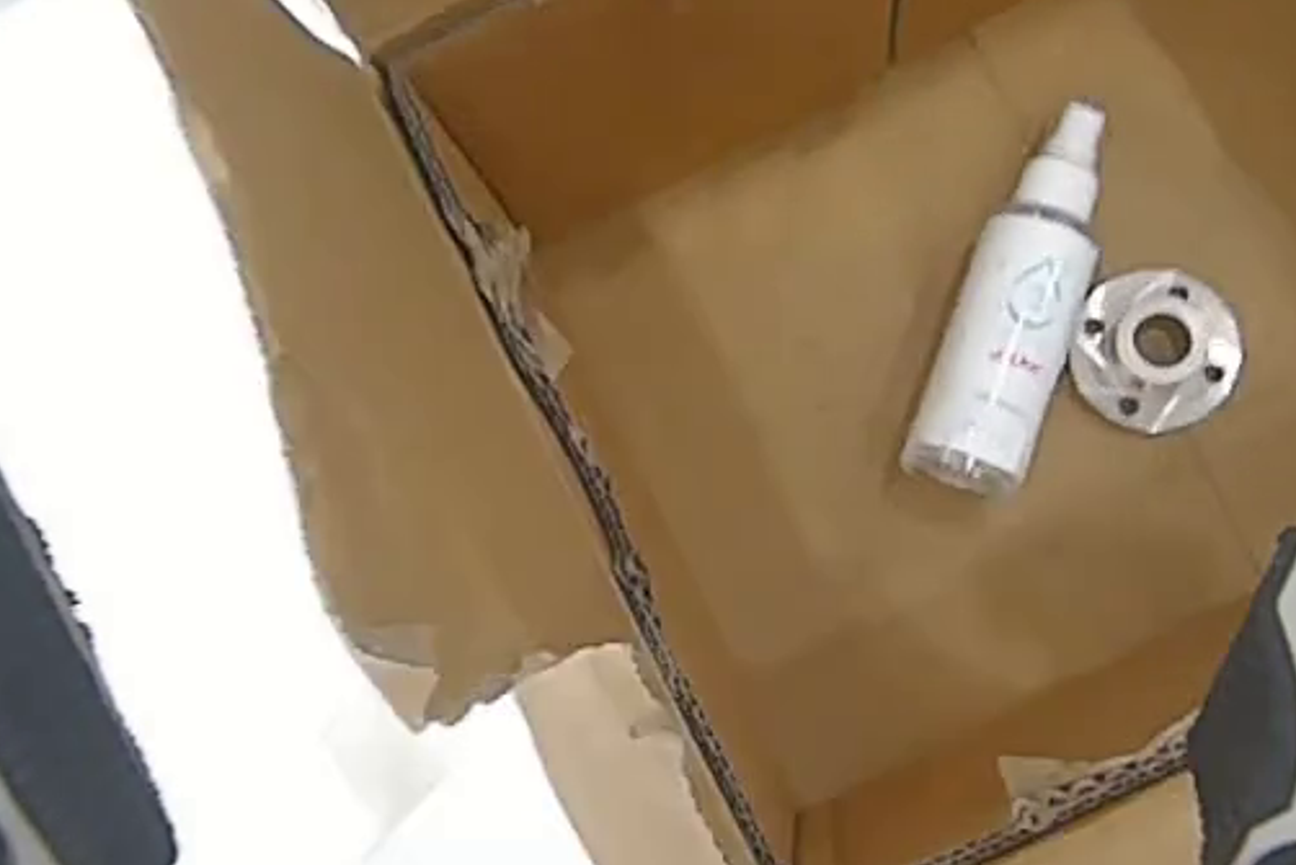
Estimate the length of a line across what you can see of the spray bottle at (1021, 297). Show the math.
Physical span: about 13.9 cm
Edges: (954, 489), (1090, 105)
Span in pixels = sqrt((1090 - 954)^2 + (489 - 105)^2) = 407 px
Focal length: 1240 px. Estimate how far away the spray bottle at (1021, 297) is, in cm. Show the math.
Depth = focal length * physical span / span in pixels = 1240 * 13.9 / 407 = 42.3 cm
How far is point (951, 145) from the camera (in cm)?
44.4
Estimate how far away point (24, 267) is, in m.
0.486
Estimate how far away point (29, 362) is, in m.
0.481
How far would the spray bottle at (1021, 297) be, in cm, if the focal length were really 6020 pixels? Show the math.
Depth = focal length * physical span / span in pixels = 6020 * 13.9 / 407 = 205.6 cm
